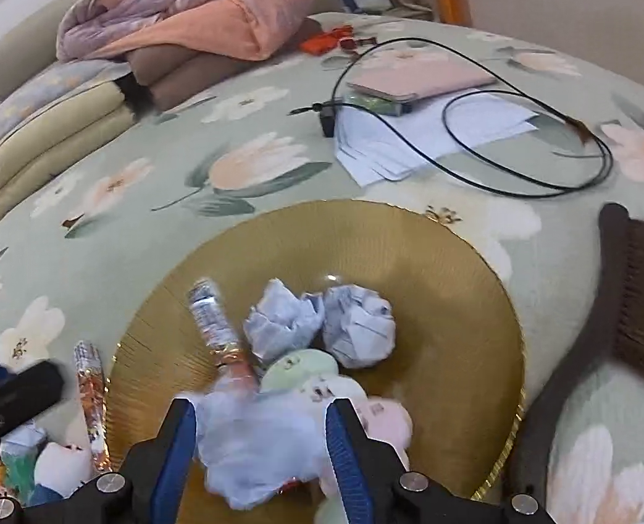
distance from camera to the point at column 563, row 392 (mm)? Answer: 203mm.
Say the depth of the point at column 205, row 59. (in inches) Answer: It's about 37.5in away.
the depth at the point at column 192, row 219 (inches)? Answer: Roughly 18.4in.
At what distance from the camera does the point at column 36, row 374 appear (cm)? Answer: Estimated at 10.6cm.
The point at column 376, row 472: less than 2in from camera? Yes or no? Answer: no
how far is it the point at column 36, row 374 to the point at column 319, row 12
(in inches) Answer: I get 75.5in.
